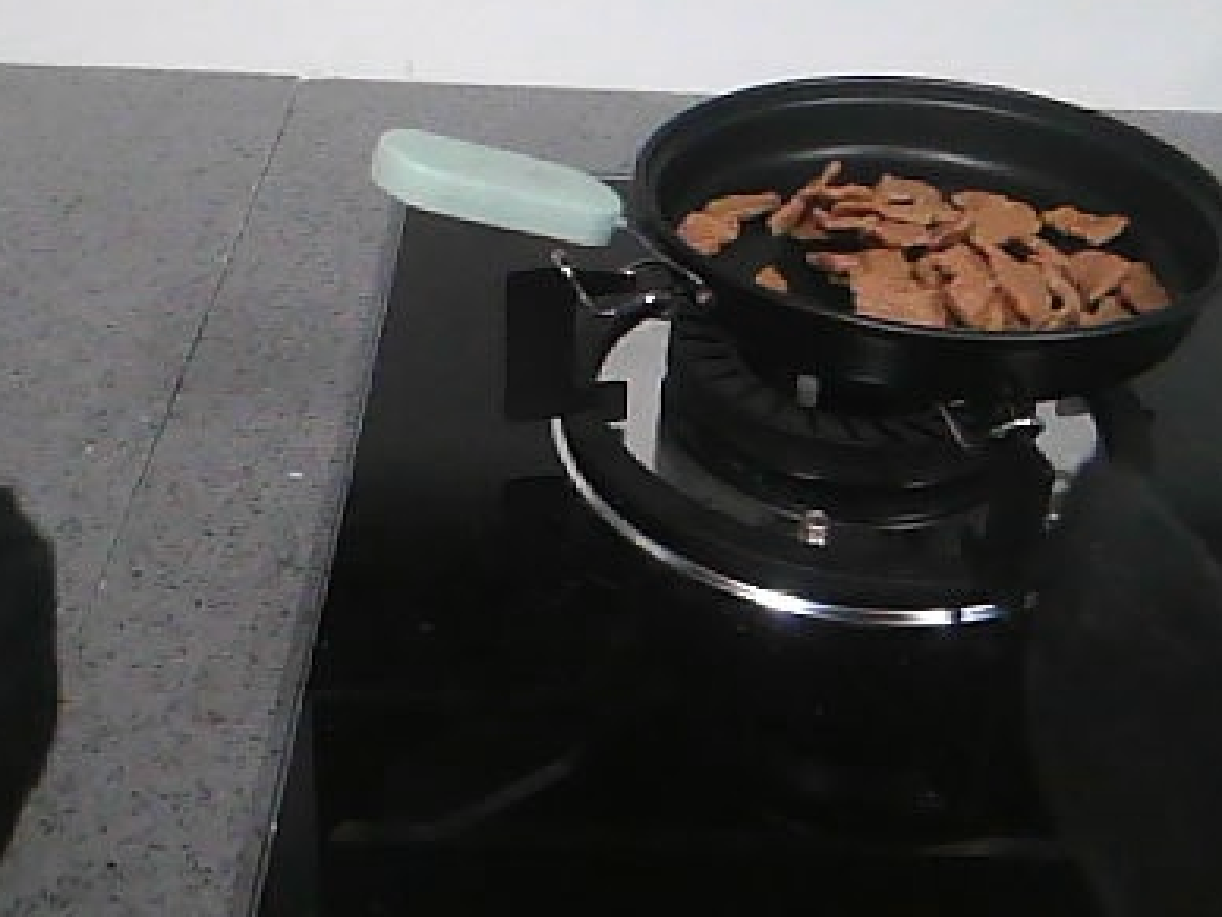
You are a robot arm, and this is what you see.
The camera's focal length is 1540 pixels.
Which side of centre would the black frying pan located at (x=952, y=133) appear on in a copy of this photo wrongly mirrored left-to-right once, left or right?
left
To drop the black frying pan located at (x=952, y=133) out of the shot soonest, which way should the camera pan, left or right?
left
